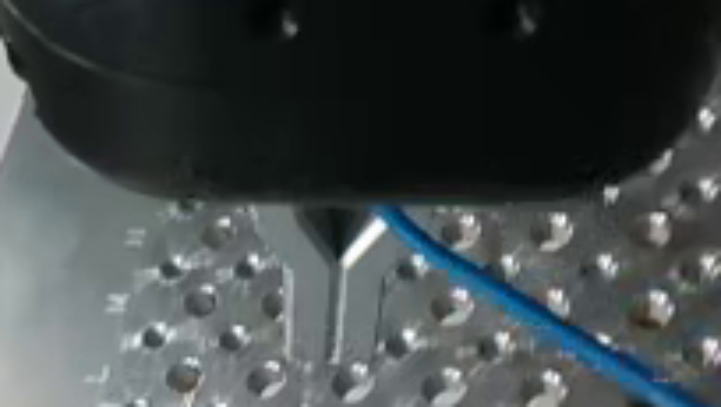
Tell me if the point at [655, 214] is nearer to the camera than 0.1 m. no
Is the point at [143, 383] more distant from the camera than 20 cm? yes
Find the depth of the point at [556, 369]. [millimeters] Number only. 226
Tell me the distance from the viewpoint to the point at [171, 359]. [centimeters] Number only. 24.6
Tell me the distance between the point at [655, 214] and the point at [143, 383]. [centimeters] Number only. 12.0
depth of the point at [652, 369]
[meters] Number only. 0.221
